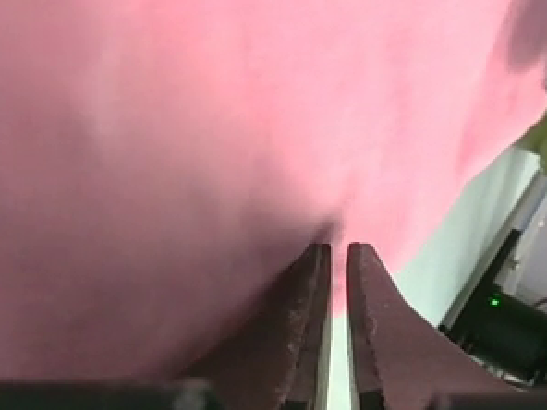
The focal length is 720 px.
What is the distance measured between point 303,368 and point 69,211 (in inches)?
1.48

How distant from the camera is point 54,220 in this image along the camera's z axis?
98 millimetres

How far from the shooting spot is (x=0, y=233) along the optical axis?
3.64 inches

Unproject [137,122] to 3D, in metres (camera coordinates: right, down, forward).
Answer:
(-0.019, -0.012, 0.103)

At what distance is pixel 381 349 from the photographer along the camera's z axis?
9.1 cm

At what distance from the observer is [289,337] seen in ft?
0.317

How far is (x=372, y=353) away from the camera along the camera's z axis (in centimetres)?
9.0

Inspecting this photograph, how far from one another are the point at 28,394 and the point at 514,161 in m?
0.519

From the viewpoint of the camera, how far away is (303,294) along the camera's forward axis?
11.4cm

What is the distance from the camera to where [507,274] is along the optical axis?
2.196 feet

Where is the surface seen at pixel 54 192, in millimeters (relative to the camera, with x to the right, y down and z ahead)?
(-28, -2, 96)

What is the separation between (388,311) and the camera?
0.344 ft

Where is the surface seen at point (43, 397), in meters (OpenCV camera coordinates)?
(-0.011, 0.009, 0.036)

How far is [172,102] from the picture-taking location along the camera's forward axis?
0.107 m
